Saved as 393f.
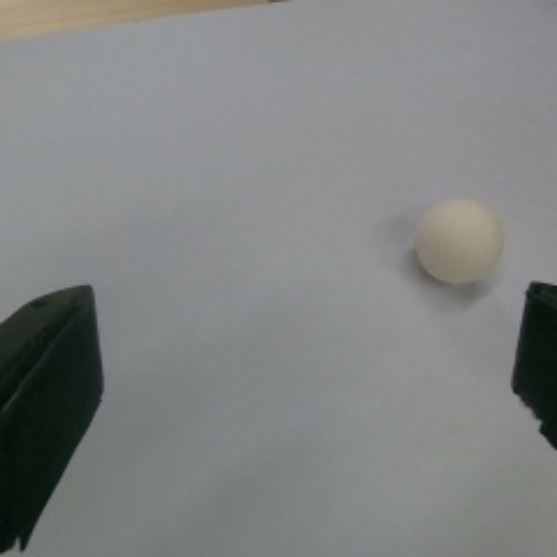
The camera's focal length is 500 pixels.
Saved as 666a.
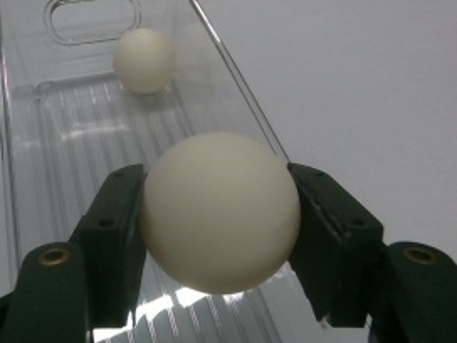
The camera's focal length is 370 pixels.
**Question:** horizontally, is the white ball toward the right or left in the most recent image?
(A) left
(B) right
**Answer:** A

